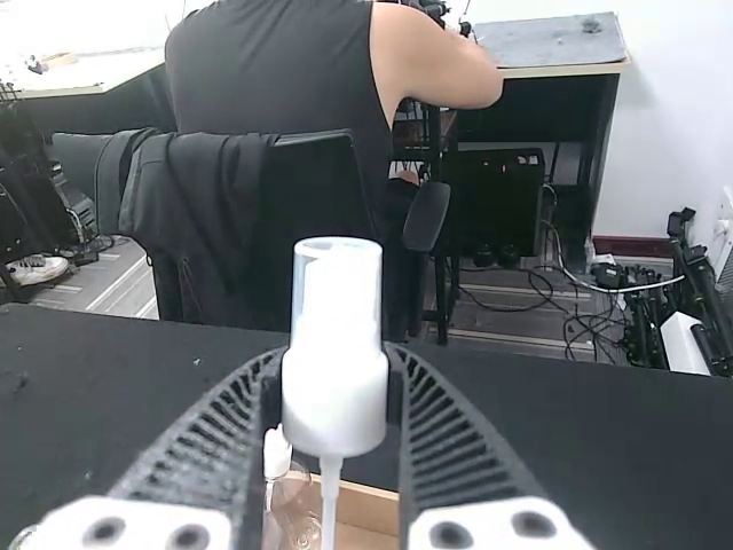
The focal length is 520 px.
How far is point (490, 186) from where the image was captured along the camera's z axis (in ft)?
5.334

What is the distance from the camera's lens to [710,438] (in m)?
0.408

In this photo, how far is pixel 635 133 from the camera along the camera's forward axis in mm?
1532

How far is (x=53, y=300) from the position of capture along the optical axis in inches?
79.76

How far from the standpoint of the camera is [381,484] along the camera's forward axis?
0.423 metres

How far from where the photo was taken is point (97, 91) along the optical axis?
1.924 m

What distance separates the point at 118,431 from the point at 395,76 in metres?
0.536

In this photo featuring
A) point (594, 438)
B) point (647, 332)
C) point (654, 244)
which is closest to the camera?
point (594, 438)

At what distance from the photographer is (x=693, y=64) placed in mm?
1385

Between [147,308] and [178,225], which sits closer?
[178,225]

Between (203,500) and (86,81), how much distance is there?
90.80 inches

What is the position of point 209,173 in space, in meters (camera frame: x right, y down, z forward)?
(-0.197, -0.125, 0.678)

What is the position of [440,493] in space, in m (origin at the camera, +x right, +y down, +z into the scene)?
(0.013, 0.037, 0.086)

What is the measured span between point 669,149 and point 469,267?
67.3 cm

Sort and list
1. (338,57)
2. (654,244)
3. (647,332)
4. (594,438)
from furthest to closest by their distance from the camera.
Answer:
1. (654,244)
2. (647,332)
3. (338,57)
4. (594,438)

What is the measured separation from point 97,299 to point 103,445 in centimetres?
166.9

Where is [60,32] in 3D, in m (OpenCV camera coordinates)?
(-1.382, -1.089, 2.393)

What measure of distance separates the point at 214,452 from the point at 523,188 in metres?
1.633

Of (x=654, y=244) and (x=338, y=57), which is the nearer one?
(x=338, y=57)

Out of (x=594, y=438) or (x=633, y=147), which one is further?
(x=633, y=147)

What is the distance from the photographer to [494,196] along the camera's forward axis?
164.5 centimetres

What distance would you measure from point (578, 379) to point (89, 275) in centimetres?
211.6

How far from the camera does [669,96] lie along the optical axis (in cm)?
145.1
